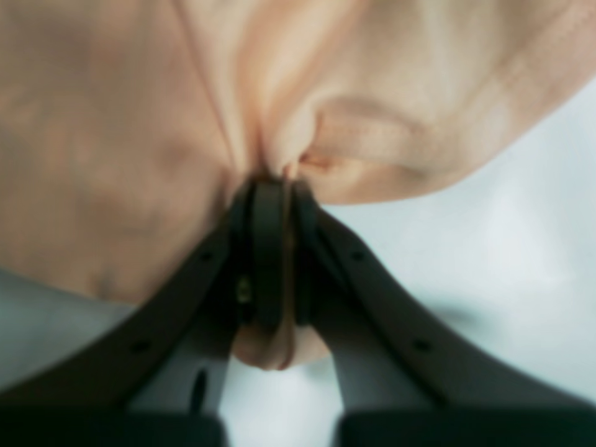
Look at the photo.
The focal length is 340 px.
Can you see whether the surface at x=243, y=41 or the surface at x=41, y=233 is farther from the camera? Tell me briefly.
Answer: Looks like the surface at x=41, y=233.
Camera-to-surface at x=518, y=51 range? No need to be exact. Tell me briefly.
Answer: 12cm.
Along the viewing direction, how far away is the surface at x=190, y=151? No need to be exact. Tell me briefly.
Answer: 12cm, roughly.
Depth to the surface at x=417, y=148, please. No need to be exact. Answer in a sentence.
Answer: I'd estimate 12cm.
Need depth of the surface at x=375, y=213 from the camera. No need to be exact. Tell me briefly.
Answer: Estimated at 14cm.
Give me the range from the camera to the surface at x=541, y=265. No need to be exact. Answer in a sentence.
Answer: I'd say 15cm.
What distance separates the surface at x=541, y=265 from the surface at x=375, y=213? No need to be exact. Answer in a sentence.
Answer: My estimate is 7cm.
